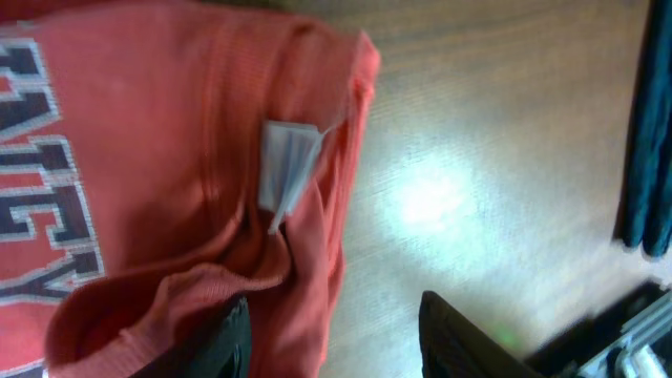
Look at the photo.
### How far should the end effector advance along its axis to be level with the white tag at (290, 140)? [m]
roughly 0.078 meters

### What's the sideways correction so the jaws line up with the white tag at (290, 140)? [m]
left: 0.021 meters

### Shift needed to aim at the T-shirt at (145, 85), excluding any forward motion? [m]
left: 0.087 meters / up: 0.047 meters

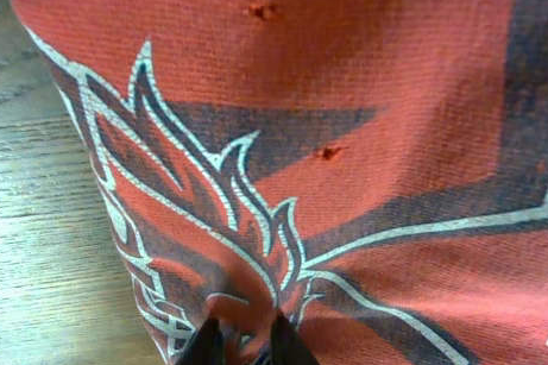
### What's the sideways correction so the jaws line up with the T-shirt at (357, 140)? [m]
right: 0.022 meters

